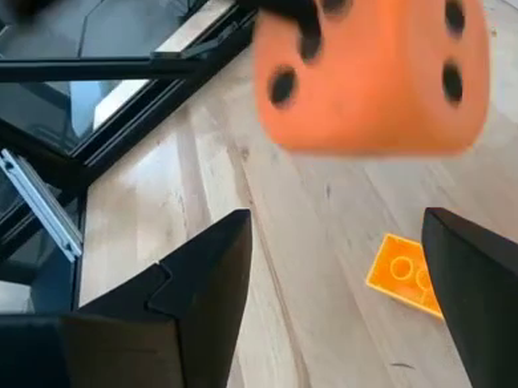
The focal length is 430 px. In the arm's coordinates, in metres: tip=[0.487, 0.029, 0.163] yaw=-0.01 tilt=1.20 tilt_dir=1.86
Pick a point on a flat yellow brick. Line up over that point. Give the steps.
Flat yellow brick: at (407, 271)
Where the gripper would land: (514, 365)
Error right in the picture ≈ -0.035 m
Error up in the picture ≈ 0.050 m
Picture right, in the arm's axes = (cos(yaw), sin(yaw)) = (cos(-0.01), sin(-0.01)) = (1.000, -0.010)
Picture up, in the arm's axes = (-sin(yaw), cos(yaw)) = (0.010, 1.000)
Move = error right × picture right + error up × picture up = -0.035 × (1.000, -0.010) + 0.050 × (0.010, 1.000) = (-0.035, 0.050) m
Target = tip + move = (0.487, 0.029) + (-0.035, 0.050) = (0.452, 0.079) m
Length of the move = √((-0.035)² + 0.050²) = 0.061 m
Lined up before moving (within 0.02 m)? 0.061 ≥ 0.02, so no
